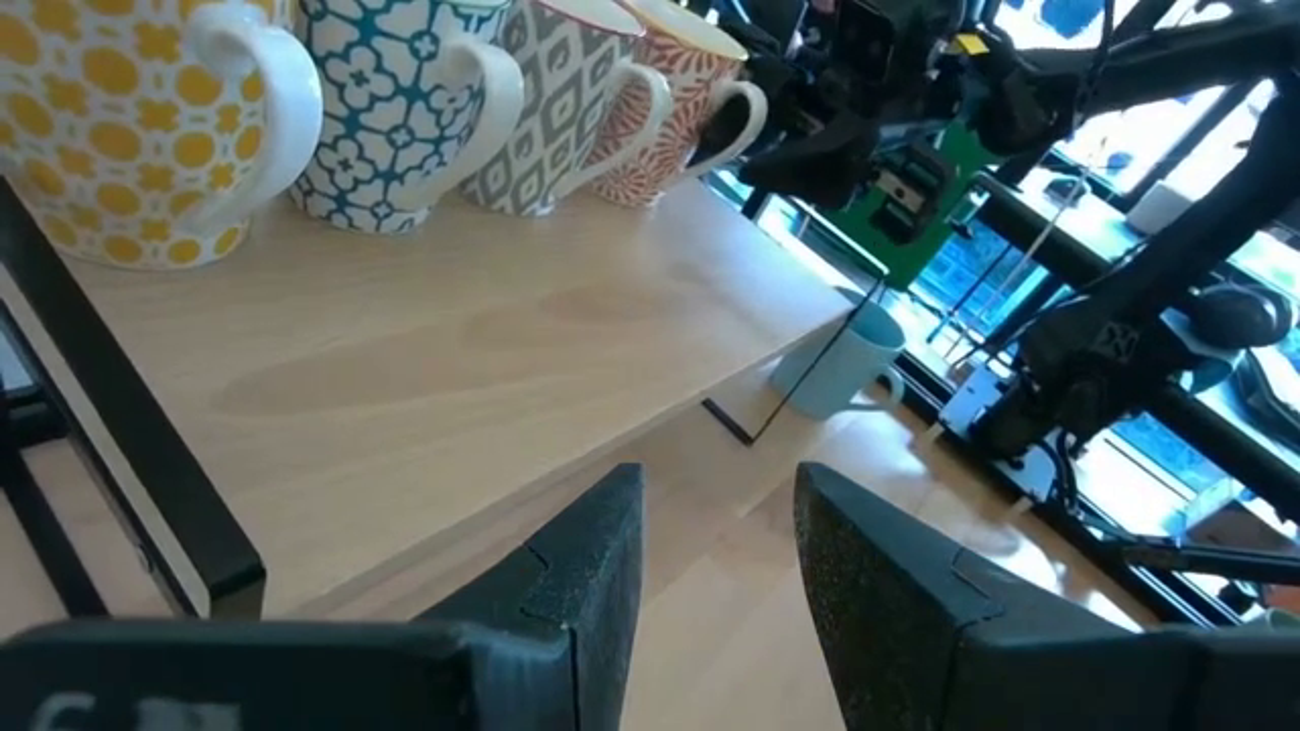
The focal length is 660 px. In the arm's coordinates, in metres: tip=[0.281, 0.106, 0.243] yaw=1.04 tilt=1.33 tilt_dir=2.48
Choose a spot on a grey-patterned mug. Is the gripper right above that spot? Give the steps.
Grey-patterned mug: pixel (541, 112)
Where the gripper would land: below the image
Gap right in the image ≈ -0.056 m
Gap up in the image ≈ 0.240 m
Image right, in the arm's axes = (cos(yaw), sin(yaw)) = (cos(1.04), sin(1.04)) = (0.506, 0.862)
Image up, in the arm's axes = (-sin(yaw), cos(yaw)) = (-0.862, 0.506)
Move = gap right × image right + gap up × image up = -0.056 × (0.506, 0.862) + 0.240 × (-0.862, 0.506) = (-0.235, 0.073) m
New position = tip + move = (0.281, 0.106) + (-0.235, 0.073) = (0.046, 0.179) m
Length of the move = √((-0.235)² + 0.073²) = 0.246 m
Lined up (within 0.02 m)? 0.246 ≥ 0.02, so no
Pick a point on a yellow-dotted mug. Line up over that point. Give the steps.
Yellow-dotted mug: pixel (131, 122)
Where the gripper would land: below the image
Gap right in the image ≈ -0.151 m
Gap up in the image ≈ 0.106 m
Image right, in the arm's axes = (cos(yaw), sin(yaw)) = (cos(1.04), sin(1.04)) = (0.506, 0.862)
Image up, in the arm's axes = (-sin(yaw), cos(yaw)) = (-0.862, 0.506)
Move = gap right × image right + gap up × image up = -0.151 × (0.506, 0.862) + 0.106 × (-0.862, 0.506) = (-0.168, -0.077) m
New position = tip + move = (0.281, 0.106) + (-0.168, -0.077) = (0.113, 0.029) m
Length of the move = √((-0.168)² + (-0.077)²) = 0.185 m
Lined up to begin with (within 0.02 m)? 0.185 ≥ 0.02, so no
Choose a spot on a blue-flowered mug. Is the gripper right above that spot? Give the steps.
Blue-flowered mug: pixel (397, 112)
Where the gripper would land: below the image
Gap right in the image ≈ -0.102 m
Gap up in the image ≈ 0.176 m
Image right, in the arm's axes = (cos(yaw), sin(yaw)) = (cos(1.04), sin(1.04)) = (0.506, 0.862)
Image up, in the arm's axes = (-sin(yaw), cos(yaw)) = (-0.862, 0.506)
Move = gap right × image right + gap up × image up = -0.102 × (0.506, 0.862) + 0.176 × (-0.862, 0.506) = (-0.203, 0.001) m
New position = tip + move = (0.281, 0.106) + (-0.203, 0.001) = (0.078, 0.107) m
Length of the move = √((-0.203)² + 0.001²) = 0.203 m
Lined up (within 0.02 m)? 0.203 ≥ 0.02, so no
